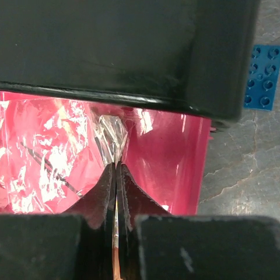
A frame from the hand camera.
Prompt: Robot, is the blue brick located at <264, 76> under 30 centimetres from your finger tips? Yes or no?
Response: yes

